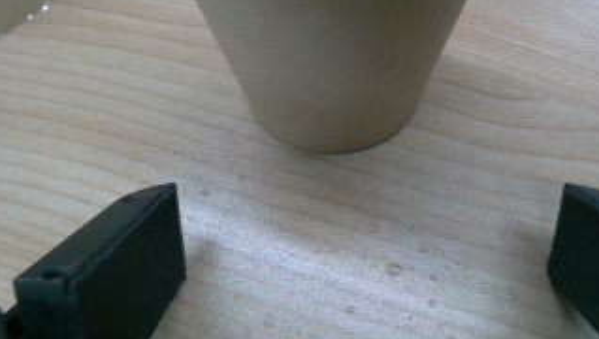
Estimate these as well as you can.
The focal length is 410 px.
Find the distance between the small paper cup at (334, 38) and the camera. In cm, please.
7.1 centimeters
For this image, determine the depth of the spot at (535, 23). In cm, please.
13.4 centimeters
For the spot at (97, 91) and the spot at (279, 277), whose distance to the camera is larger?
the spot at (97, 91)
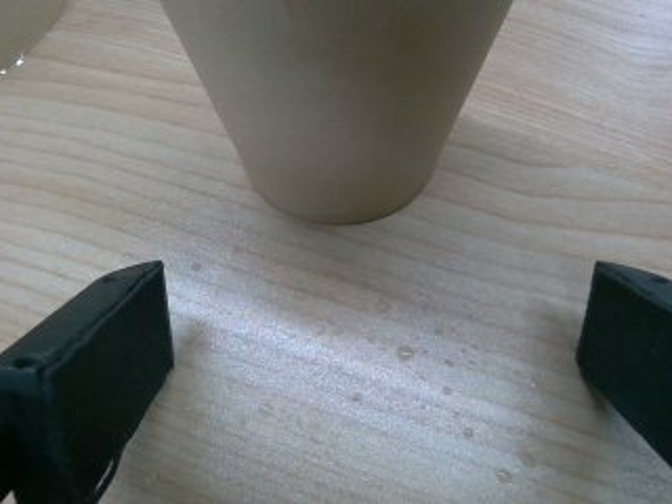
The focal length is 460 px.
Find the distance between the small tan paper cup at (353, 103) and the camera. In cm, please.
7.3 centimeters
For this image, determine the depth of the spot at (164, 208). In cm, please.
11.9 centimeters
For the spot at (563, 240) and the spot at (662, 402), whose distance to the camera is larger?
the spot at (563, 240)
